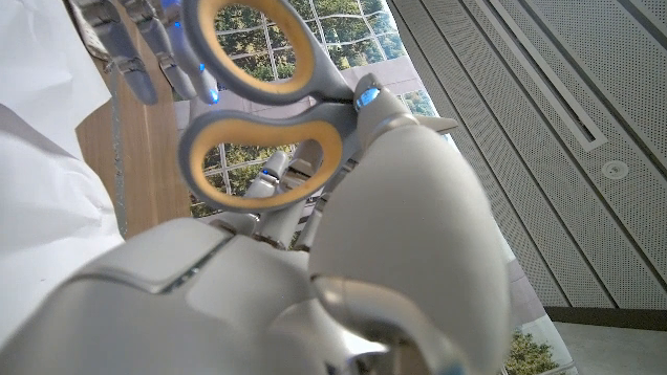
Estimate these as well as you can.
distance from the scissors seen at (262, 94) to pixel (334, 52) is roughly 0.884 m
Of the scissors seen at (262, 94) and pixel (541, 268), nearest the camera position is the scissors seen at (262, 94).
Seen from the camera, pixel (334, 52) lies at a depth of 0.867 m.
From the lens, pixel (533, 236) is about 1.283 m away.
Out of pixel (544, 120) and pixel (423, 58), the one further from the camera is pixel (423, 58).
